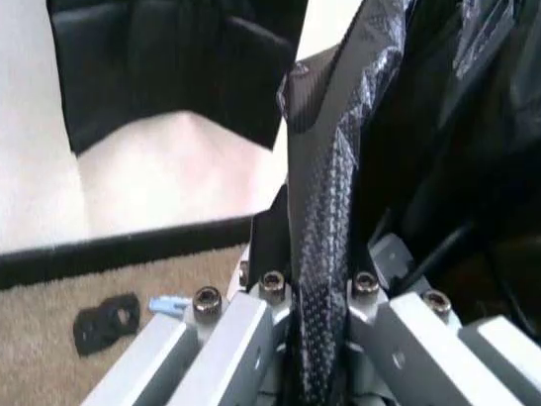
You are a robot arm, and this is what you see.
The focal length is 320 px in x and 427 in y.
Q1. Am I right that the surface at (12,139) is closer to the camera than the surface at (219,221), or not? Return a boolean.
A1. true

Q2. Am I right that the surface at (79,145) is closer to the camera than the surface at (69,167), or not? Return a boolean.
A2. true

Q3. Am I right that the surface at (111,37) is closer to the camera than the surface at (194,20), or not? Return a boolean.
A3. true

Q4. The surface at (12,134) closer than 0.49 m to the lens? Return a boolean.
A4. true

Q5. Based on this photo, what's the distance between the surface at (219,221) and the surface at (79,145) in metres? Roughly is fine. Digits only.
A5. 0.28

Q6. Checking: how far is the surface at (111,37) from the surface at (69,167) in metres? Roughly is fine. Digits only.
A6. 0.16

